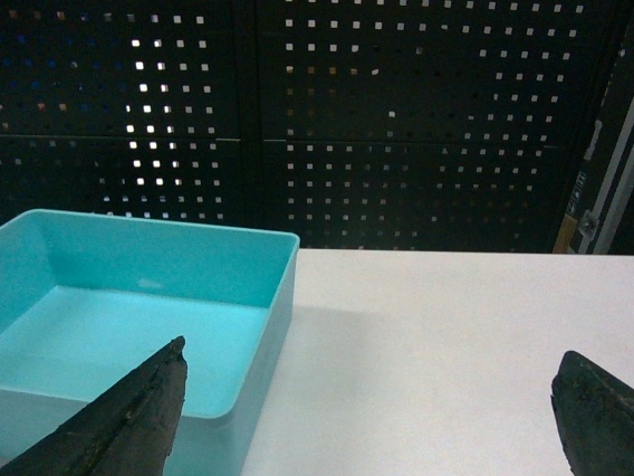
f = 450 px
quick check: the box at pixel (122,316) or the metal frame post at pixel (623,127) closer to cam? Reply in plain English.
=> The nearer one is the box.
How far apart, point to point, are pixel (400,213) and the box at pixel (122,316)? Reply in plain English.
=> About 22.3 in, straight-line.
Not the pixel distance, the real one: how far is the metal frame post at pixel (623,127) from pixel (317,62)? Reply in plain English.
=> Around 22.0 in.
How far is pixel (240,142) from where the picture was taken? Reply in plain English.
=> Approximately 32.7 in.
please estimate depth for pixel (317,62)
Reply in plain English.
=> It's roughly 29.9 in from the lens.
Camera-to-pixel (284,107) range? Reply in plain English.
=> Close to 31.4 in.
